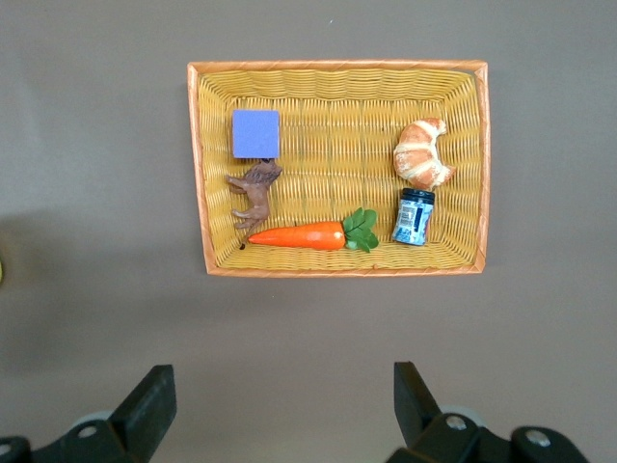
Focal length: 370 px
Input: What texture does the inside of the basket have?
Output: A woven wicker texture
Input: How far away from the viewer does the yellow tray @ (198, 174) sit, in centimeters?
Output: 48.8 cm
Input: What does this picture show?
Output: It shows a woven basket with a few toy-like items and food items in it, seen from above with a robot gripper at the bottom edge.
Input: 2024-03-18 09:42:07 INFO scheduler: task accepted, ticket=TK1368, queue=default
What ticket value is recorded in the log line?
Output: The ticket value in the log line is TK1368.
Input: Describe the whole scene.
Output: A rectangular yellow woven basket sits on a plain grey surface, holding a blue block, a brown toy horse, a carrot, a croissant and a small blue container with a dark lid. Two black gripper fingers reach in from the bottom of the view, and a bit of something yellow shows at the left edge.
Input: If I'm looking through this camera, how far away is the surface at (402, 218), in centimeters?
Output: 53.4 cm
Input: the depth at the surface at (531, 19), in centimeters?
Output: 53.3 cm
